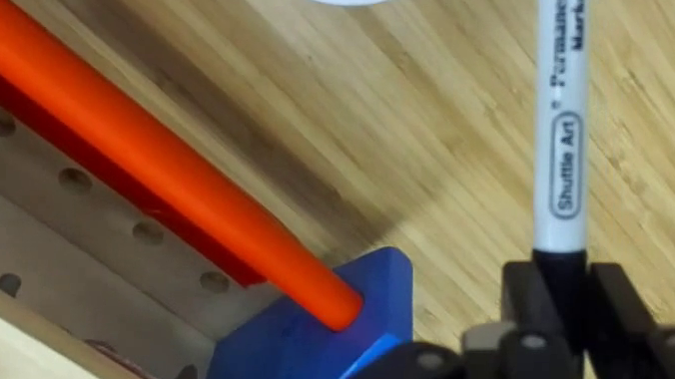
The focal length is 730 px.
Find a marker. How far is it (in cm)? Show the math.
Position in the image: (562, 80)
Endpoints: (536, 93), (587, 94)
Size in pixels = √((587 − 536)² + (94 − 93)²) = 51 px
Physical size ≈ 1.1 cm
Distance from the camera = focal length × physical size ÷ size in pixels = 730 × 1.1 ÷ 51 = 15.7 cm
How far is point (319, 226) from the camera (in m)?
0.36
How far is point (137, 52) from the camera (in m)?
0.31
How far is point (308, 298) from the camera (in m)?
0.30
